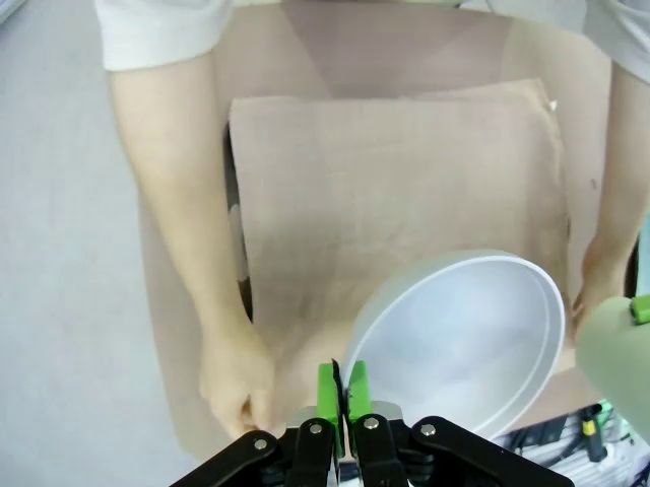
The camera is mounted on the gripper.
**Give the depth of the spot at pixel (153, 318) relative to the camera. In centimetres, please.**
40.1 cm

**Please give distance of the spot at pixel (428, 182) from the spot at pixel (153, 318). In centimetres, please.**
36.8 cm

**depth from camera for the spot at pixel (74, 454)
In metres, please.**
0.968 m

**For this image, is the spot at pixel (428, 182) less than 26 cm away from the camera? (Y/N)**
N

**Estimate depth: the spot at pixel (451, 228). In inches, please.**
17.4 in

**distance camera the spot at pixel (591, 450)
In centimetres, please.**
63.2 cm

